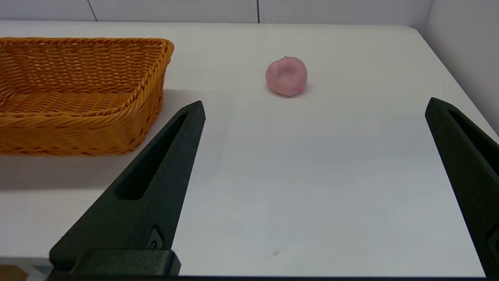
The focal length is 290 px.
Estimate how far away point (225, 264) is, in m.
0.257
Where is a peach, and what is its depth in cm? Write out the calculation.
Position in the image: (286, 76)
Opposite edges: (265, 75), (307, 78)
Span in the image = sqrt((307 - 265)**2 + (78 - 75)**2) = 42 px
Physical span ~ 6.8 cm
Distance from the camera = focal length * physical span / span in the image = 290 * 6.8 / 42 = 47.0 cm
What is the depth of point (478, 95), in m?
0.482
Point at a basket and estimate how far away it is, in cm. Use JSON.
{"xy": [76, 91], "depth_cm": 45.7}
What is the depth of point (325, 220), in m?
0.292
